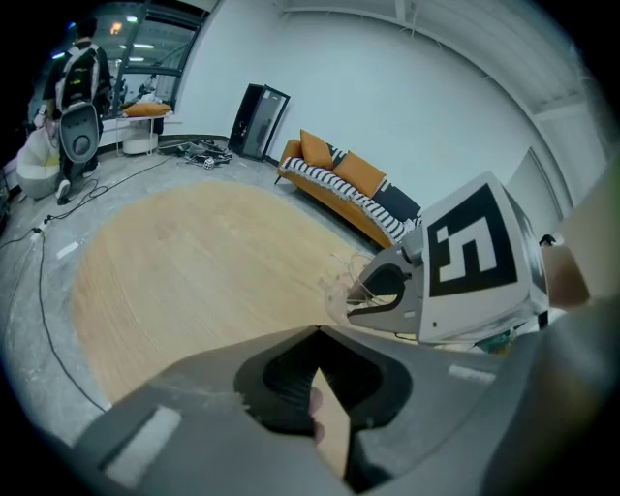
Point to the black cabinet. (x=257, y=120)
